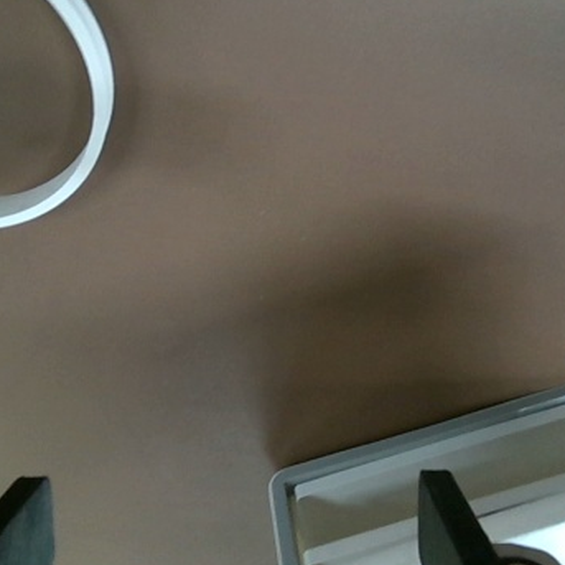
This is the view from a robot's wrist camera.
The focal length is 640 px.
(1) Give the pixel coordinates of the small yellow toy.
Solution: Not found.
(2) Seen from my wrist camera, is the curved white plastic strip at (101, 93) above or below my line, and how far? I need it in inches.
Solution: 5.0in up.
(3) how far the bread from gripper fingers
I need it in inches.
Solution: Not found.
